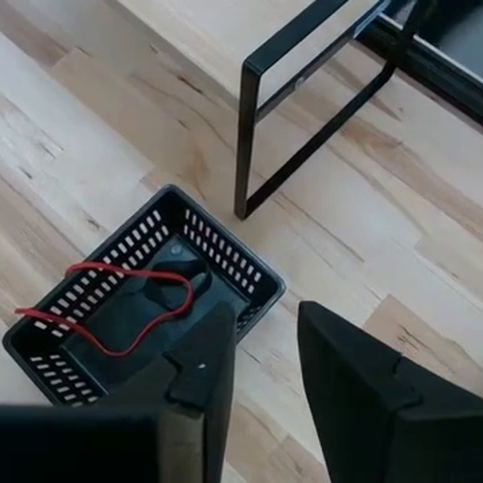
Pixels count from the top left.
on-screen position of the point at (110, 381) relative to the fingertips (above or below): Below.
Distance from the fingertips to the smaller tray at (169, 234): 9.5 inches.
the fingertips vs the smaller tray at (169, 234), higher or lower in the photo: Lower.
